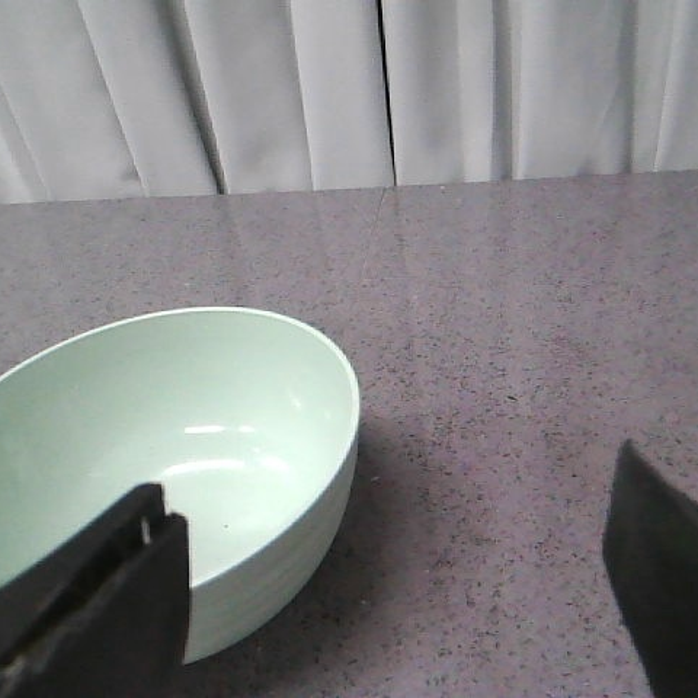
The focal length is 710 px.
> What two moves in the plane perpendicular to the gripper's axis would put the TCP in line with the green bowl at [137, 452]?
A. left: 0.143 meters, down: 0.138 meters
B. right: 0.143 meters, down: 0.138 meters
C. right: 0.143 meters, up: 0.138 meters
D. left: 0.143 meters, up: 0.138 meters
A
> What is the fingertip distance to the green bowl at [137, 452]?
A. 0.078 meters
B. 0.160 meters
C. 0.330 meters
C
